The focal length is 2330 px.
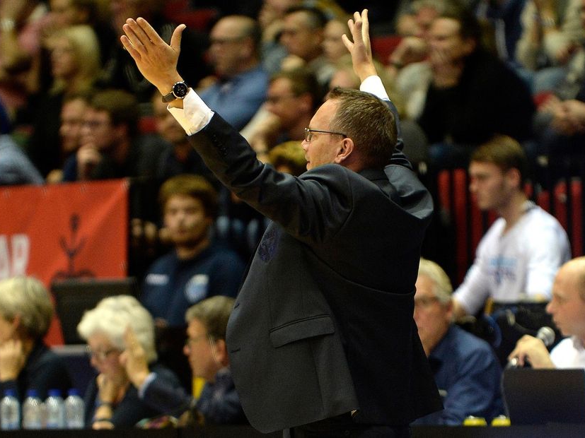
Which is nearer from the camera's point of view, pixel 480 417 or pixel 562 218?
pixel 480 417

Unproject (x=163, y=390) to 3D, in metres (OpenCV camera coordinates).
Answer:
(-0.70, 0.93, 12.64)

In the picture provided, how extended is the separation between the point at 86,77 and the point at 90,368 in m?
5.23

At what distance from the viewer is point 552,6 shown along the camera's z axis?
1738cm

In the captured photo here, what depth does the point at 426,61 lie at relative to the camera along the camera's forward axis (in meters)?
17.1

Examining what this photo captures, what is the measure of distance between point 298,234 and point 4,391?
21.0 feet

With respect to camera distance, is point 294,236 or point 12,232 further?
point 12,232

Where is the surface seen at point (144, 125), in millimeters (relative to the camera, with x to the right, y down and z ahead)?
(-1348, -855, 21286)

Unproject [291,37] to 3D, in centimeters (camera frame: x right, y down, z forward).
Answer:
(-1, -135, 1738)

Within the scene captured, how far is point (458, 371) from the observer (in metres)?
11.7

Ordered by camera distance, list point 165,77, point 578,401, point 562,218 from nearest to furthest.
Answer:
point 165,77
point 578,401
point 562,218

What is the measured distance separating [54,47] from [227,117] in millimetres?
3396

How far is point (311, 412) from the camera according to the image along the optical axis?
23.9 ft

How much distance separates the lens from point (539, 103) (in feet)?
55.7

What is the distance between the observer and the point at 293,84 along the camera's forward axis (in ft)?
49.4

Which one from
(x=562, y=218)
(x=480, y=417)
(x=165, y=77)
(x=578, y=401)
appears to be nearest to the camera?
(x=165, y=77)

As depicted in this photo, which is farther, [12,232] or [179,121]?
[12,232]

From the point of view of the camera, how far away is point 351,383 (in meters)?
7.28

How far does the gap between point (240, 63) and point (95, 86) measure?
8.43 ft

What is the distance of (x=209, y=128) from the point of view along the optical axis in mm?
6941

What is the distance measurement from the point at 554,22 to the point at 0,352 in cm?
555

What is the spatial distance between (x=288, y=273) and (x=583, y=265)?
351 centimetres

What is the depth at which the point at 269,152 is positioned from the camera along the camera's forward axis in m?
15.0
